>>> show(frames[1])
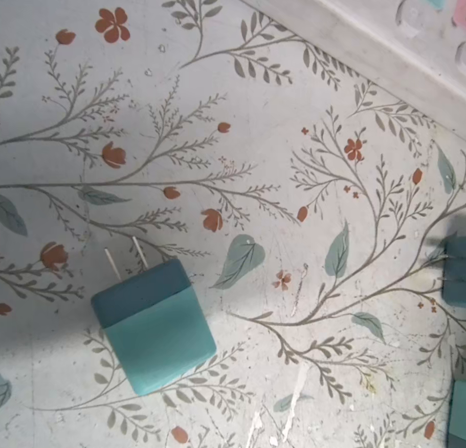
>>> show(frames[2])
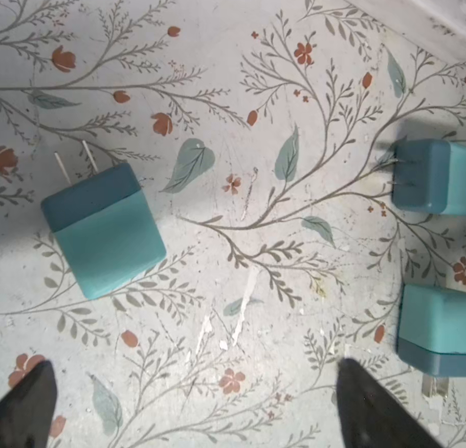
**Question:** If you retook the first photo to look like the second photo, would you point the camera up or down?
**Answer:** down

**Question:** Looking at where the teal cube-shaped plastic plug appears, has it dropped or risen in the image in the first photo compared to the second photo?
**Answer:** dropped

